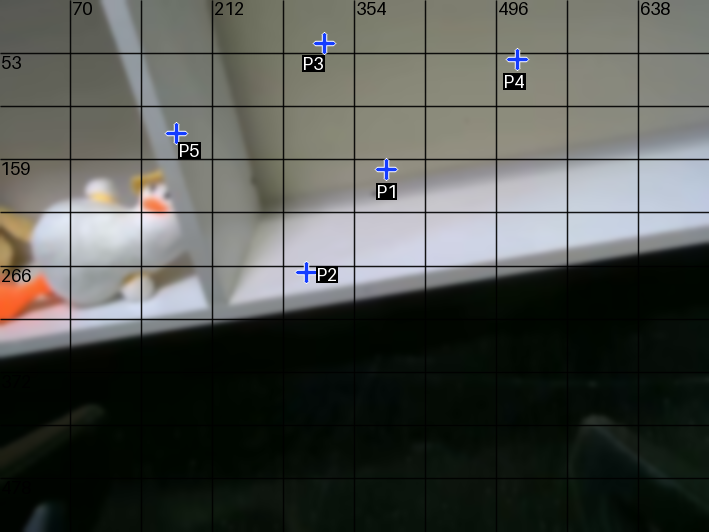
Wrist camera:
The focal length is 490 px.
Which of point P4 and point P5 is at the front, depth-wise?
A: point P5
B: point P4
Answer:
A
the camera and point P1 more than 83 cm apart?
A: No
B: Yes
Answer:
A
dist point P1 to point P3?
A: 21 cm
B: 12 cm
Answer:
B
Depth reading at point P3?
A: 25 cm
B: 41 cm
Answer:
B
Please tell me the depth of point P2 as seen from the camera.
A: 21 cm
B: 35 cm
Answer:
B
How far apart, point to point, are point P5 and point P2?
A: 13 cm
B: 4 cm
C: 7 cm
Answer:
A
